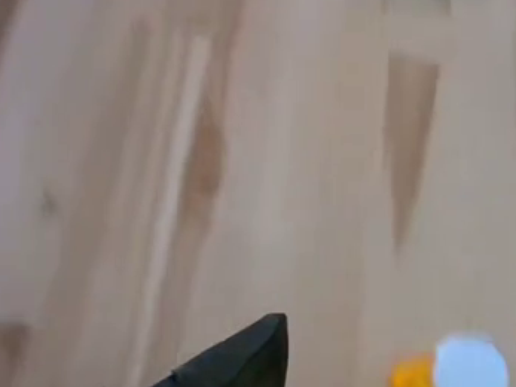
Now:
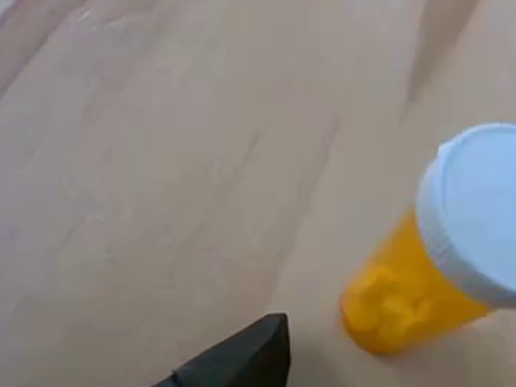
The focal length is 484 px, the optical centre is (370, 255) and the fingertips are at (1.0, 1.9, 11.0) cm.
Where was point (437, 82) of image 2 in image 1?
[414, 231]
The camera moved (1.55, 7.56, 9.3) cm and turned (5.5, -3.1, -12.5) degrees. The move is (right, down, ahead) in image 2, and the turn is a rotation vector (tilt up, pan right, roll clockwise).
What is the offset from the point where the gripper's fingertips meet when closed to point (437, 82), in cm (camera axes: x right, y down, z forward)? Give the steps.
Match in image 1: (414, 231)
Lens distortion: small
Corrected for the turn = (414, 231) rotated by (-5.5, 3.1, 12.5) degrees = (440, 290)
Disparity in y = 290 - 82 = 208 px
Pixels from centre = 290 - 255 = 35 px
Depth = (focal length * move down - pixels from centre * move ahead) / disparity = (484 * 7.56 - 35 * 9.3) / 208 = (3659.04 - 325.5) / 208 = 3333.54 / 208 = 16.0 cm
Right of the camera = (x - centre x) * depth / focal length = (437 - 370) * 16.0 / 484 = 2.2 cm
Down from the camera = (y - centre y) * depth / focal length = (82 - 255) * 16.0 / 484 = -5.7 cm
Offset = (right, down, depth) - fingertips = (2.2, -5.7, 16.0) - (1.0, 1.9, 11.0) = (1.2, -7.6, 5.0) cm
Between the fingers? no
